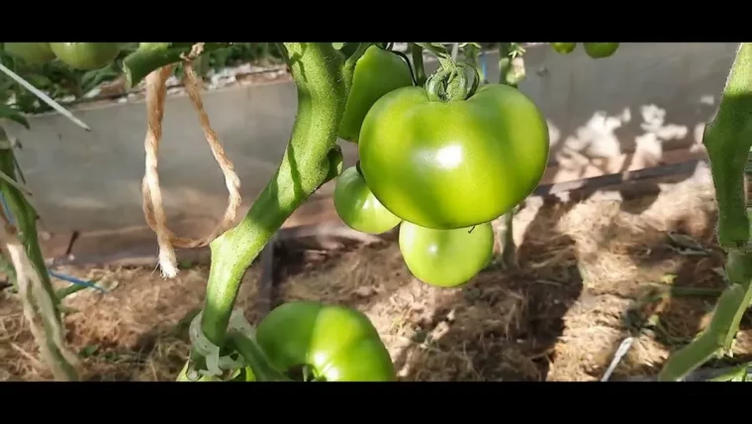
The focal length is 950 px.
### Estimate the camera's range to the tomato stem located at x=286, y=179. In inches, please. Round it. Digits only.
17

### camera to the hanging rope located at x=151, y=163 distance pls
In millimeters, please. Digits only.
375

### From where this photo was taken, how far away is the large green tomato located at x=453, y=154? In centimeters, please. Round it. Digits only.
44

